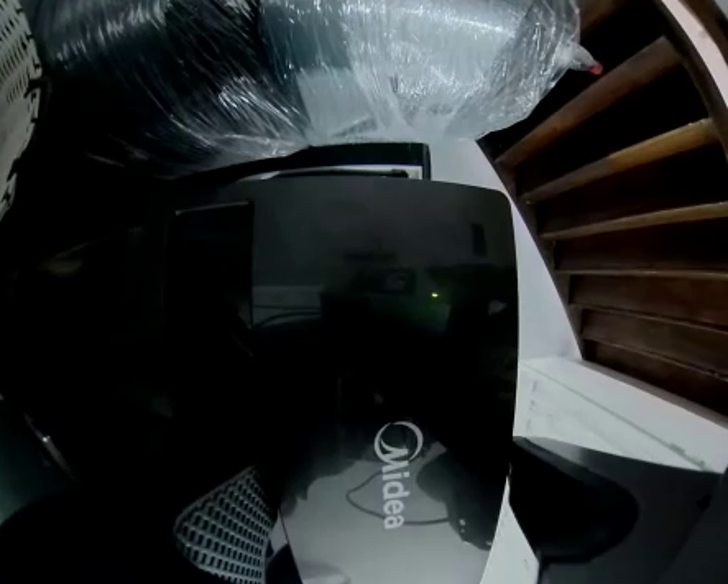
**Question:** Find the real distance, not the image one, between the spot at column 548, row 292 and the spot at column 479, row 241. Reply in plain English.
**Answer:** Roughly 6 feet in a straight line.

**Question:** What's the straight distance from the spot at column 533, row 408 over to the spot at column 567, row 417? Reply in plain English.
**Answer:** roughly 2 feet

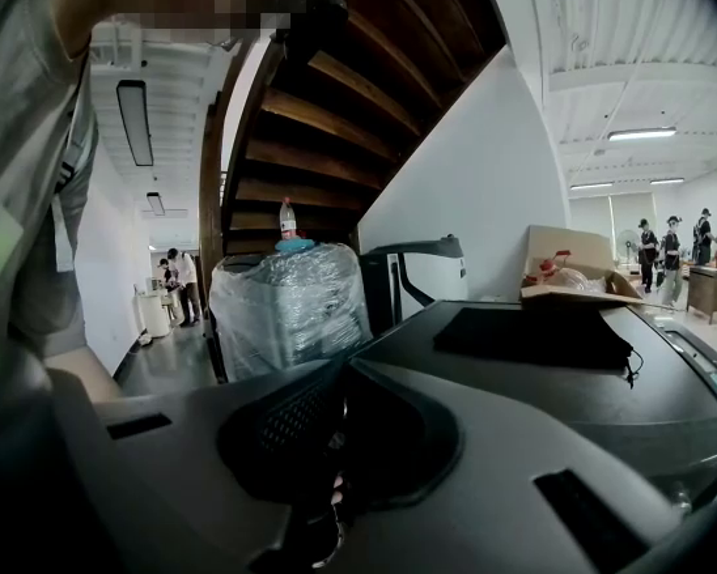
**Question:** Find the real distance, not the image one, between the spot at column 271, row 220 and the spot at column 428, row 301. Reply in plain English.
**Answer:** Roughly 4 feet in a straight line.

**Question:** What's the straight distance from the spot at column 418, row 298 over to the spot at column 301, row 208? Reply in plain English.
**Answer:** roughly 4 feet

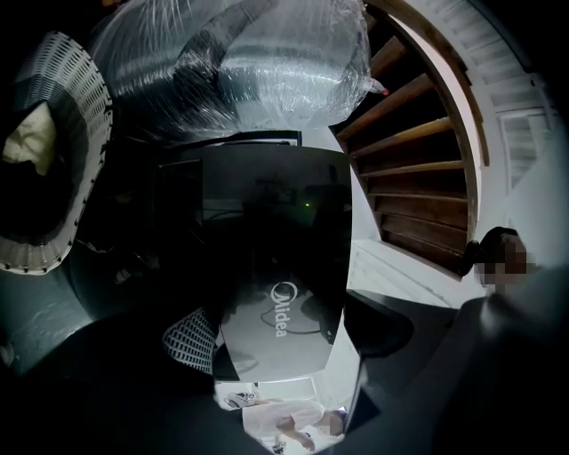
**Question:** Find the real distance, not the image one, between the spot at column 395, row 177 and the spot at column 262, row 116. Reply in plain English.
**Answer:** Roughly 5 feet in a straight line.

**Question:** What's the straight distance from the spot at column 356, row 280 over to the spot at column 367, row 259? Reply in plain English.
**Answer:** roughly 2 feet

